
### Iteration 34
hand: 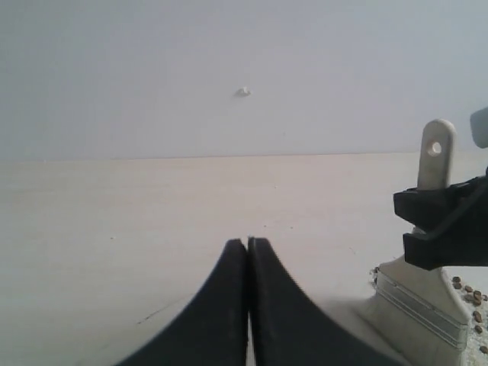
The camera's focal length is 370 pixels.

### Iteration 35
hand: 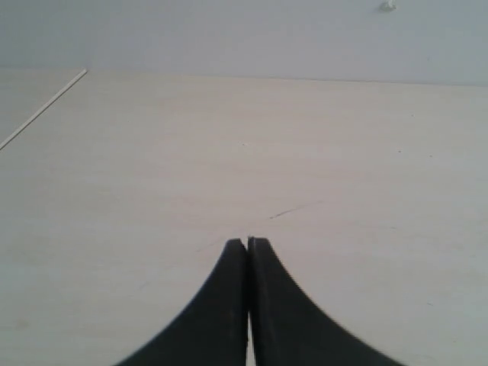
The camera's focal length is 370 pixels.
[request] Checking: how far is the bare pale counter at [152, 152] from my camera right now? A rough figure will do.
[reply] The scene depth at the bare pale counter at [152, 152] is 480 millimetres.
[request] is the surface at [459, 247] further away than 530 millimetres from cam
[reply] No.
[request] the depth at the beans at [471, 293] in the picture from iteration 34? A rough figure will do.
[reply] The distance from the camera to the beans at [471, 293] in the picture from iteration 34 comes out to 429 millimetres.
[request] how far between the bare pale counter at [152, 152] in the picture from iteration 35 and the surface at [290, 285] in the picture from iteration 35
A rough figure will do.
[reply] A straight line from the bare pale counter at [152, 152] in the picture from iteration 35 to the surface at [290, 285] in the picture from iteration 35 would be 415 millimetres long.
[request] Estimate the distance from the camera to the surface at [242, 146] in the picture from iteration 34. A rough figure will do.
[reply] The picture puts the surface at [242, 146] in the picture from iteration 34 at a depth of 707 millimetres.
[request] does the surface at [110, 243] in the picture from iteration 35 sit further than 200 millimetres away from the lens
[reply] Yes.
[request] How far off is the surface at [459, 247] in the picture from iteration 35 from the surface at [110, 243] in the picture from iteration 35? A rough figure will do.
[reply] The straight-line distance between the surface at [110, 243] in the picture from iteration 35 and the surface at [459, 247] in the picture from iteration 35 is 327 millimetres.
